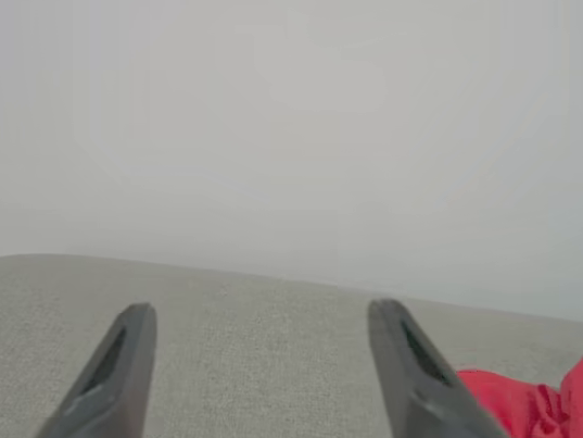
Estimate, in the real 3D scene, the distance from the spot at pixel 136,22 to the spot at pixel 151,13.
19mm

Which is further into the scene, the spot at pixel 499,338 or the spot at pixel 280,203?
the spot at pixel 280,203

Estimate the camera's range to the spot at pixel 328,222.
662mm

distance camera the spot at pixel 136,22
550mm

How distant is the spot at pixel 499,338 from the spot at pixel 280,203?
304mm

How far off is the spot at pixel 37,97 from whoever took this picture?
579mm

